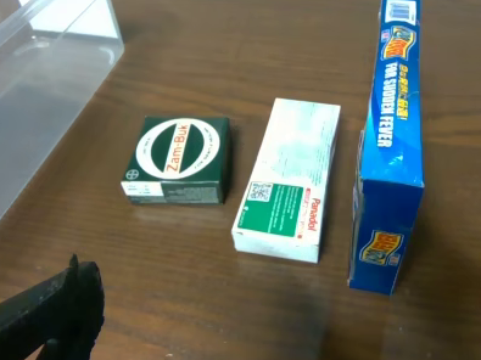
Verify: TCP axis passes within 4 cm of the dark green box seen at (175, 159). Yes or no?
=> no
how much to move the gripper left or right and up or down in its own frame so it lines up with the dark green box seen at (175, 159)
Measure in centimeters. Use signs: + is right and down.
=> [-8.1, 4.1]
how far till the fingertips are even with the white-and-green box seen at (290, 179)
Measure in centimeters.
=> 14.8
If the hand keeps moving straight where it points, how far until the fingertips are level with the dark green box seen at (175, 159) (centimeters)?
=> 16.3
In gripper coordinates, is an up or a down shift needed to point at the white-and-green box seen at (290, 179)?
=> down
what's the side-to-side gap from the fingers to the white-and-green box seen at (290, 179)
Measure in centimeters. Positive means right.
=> -0.5
